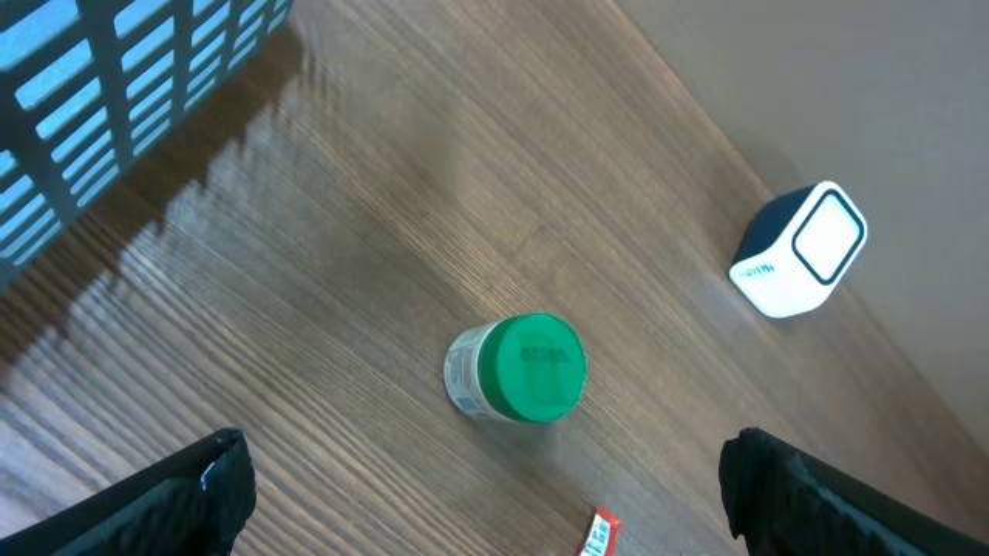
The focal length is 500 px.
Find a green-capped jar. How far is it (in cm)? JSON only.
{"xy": [516, 362], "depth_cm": 29.7}
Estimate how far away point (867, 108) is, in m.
0.491
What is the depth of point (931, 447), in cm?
66.5
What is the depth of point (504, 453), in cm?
37.2
